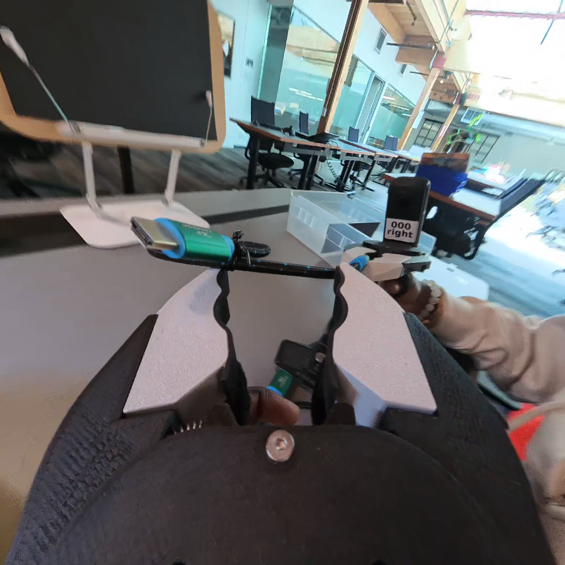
The distance from the camera to the point at x=375, y=348 comes out to 3.0 inches.
As the crow flies, the point at x=336, y=146 to the switch @ x=295, y=356 is 129.9 inches.
Measured from the camera, the farther of the point at x=180, y=250 and the switch @ x=295, y=356 is the switch @ x=295, y=356.
The camera depth at the point at x=263, y=540 is 1.5 inches.
Measured from the camera, the point at x=507, y=408 is 15.4 inches away.
The point at x=530, y=129 lies at roughly 191.8 inches from the camera.
Given the point at x=530, y=59 and the point at x=336, y=146, the farther one from the lens is the point at x=530, y=59.
